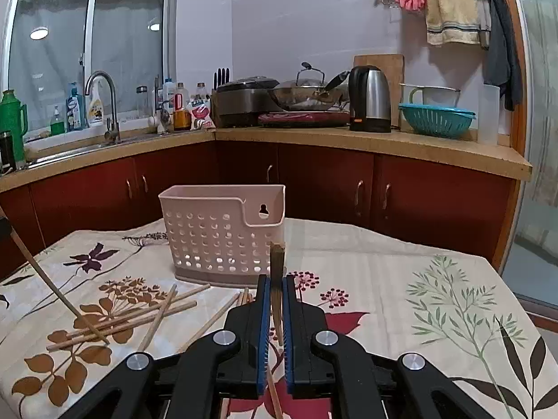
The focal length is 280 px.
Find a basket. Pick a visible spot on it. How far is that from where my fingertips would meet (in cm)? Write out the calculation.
Where the fingertips would meet: at (278, 291), depth ≈ 12.9 cm
Basket: at (222, 230), depth ≈ 38.6 cm
Forward = object depth − fingertip depth = 38.6 − 12.9 = 25.7 cm
Right of the fingertips ≈ -7.8 cm
Down from the fingertips ≈ -1.5 cm
Total distance = √(forward² + right² + down²) = √(25.7² + (-7.8)² + (-1.5)²) = 26.9 cm
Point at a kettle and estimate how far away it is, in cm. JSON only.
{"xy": [369, 98], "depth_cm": 80.1}
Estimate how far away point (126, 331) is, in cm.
31.3
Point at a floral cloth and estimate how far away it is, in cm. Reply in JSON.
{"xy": [399, 297], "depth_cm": 37.1}
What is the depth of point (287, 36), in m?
1.371
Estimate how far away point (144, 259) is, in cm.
49.7
